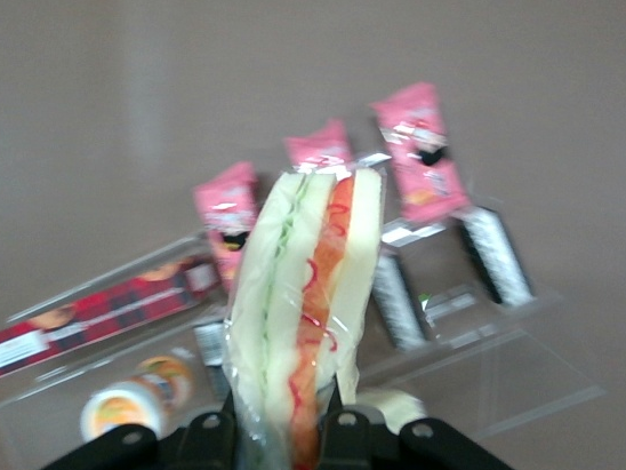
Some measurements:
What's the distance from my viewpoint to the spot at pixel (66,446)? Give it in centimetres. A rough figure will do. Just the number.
52
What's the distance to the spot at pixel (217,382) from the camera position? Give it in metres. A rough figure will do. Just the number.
0.36
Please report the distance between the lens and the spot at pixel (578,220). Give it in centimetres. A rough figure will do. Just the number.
46
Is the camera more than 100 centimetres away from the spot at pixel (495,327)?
no
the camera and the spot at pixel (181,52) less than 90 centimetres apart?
yes
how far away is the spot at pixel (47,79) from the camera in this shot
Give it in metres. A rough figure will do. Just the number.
0.51
